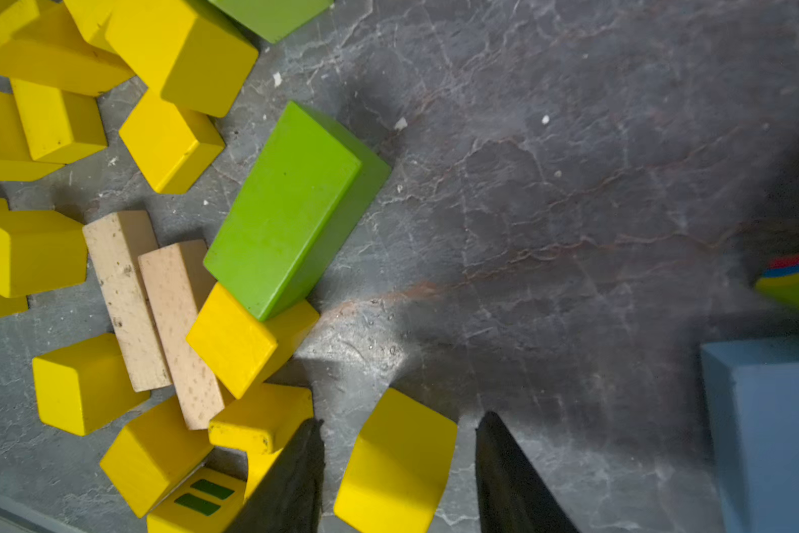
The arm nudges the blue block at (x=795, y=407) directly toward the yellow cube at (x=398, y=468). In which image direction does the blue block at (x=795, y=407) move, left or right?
left

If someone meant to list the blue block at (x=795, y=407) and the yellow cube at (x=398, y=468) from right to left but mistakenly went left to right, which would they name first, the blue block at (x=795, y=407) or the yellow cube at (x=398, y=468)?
the yellow cube

